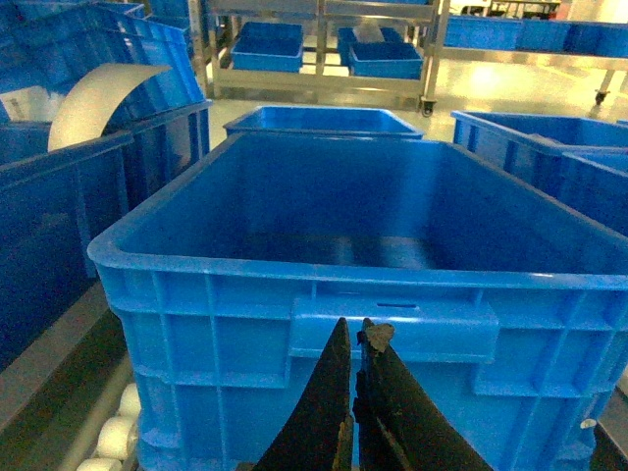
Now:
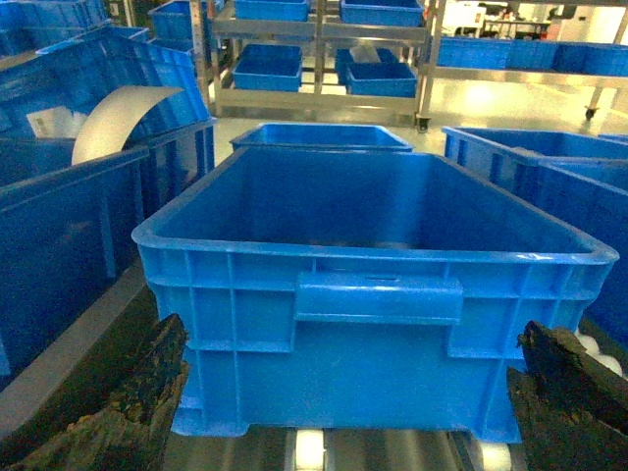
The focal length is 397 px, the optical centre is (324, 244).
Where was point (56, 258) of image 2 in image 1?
[22, 260]
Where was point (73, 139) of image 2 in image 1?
[49, 123]
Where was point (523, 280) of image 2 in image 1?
[571, 307]
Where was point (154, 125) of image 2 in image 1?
[140, 107]
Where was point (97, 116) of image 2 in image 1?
[74, 97]
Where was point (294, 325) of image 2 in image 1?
[290, 360]
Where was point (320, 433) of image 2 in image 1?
out of view
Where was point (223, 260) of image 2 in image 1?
[201, 281]
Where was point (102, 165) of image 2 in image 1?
[76, 153]
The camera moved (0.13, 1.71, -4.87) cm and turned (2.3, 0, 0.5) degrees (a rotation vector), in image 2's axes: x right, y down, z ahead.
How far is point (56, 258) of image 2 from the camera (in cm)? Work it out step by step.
In image 1: (22, 260)
Lens distortion: small
Without the rotation = (22, 260) rotated by (-2.3, 0, -0.5) degrees = (21, 279)
Disparity in x = 21 - 56 = -35 px
Pixels from centre = 21 - 324 = -303 px
Depth = (focal length * move right - pixels from centre * move ahead) / disparity = (397 * 0.13 - (-303) * (-4.87)) / (-35) = (51.61 - 1475.61) / (-35) = -1424 / (-35) = 40.7 cm
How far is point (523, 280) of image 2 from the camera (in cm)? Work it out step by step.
In image 1: (571, 307)
Lens distortion: small
Without the rotation = (571, 307) rotated by (-2.3, 0, -0.5) degrees = (573, 321)
Disparity in x = 573 - 523 = 50 px
Pixels from centre = 573 - 324 = 249 px
Depth = (focal length * move right - pixels from centre * move ahead) / disparity = (397 * 0.13 - 249 * (-4.87)) / 50 = (51.61 - (-1212.63)) / 50 = 1264.24 / 50 = 25.3 cm
